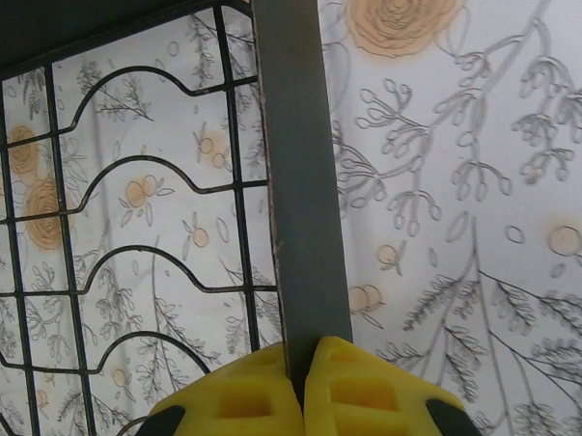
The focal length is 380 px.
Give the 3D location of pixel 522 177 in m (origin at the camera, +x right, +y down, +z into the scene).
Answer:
(0.074, -0.013, 0.118)

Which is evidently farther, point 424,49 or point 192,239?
point 192,239

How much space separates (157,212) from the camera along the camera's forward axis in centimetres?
17.7

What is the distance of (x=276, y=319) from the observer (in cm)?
15.4

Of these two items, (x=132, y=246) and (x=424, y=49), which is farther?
(x=132, y=246)

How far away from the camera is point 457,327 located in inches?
4.98

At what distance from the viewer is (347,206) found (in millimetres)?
141

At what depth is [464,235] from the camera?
0.125m

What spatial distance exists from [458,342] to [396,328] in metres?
0.021

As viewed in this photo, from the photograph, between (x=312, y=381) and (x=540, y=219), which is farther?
(x=540, y=219)

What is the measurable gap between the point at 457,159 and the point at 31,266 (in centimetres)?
22.8

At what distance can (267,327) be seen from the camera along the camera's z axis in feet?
0.511

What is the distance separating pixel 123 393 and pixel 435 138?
0.189 meters

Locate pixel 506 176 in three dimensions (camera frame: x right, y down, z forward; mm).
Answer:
(70, -14, 120)

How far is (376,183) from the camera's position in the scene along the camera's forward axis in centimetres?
13.6

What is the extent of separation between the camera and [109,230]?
19.0 centimetres

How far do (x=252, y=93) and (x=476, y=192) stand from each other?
9.4cm

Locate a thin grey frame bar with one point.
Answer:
(291, 184)
